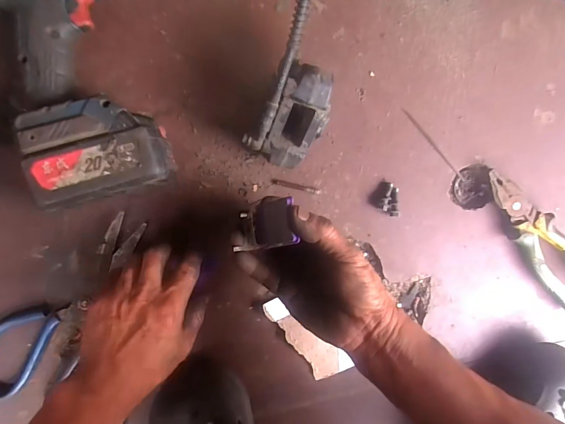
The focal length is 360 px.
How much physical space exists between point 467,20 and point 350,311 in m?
0.333

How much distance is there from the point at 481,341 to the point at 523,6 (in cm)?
37.7

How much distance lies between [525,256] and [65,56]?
1.669 ft

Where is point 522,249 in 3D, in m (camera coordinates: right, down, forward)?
(0.270, 0.042, 0.411)

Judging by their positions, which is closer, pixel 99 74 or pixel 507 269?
pixel 99 74

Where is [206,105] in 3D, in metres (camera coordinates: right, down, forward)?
(-0.077, -0.109, 0.372)

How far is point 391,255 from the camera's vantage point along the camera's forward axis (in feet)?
1.330

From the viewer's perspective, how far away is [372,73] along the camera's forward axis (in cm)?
38.5

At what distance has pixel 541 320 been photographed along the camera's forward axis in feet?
1.424

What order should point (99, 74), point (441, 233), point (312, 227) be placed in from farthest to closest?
point (441, 233) > point (99, 74) > point (312, 227)

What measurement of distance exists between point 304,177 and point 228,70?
0.134 metres

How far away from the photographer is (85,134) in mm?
294

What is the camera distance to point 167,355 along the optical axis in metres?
0.298

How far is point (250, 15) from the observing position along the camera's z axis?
36.8cm

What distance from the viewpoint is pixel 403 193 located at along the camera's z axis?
402 mm

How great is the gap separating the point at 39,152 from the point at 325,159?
259 millimetres

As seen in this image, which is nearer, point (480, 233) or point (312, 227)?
point (312, 227)

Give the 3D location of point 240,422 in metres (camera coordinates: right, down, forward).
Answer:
(-0.042, 0.208, 0.361)

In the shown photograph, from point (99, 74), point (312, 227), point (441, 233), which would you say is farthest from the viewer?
point (441, 233)

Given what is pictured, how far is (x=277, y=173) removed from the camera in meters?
0.385

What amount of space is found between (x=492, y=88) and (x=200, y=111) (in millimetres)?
319

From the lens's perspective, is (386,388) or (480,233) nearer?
(386,388)

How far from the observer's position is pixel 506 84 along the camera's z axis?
1.325 ft
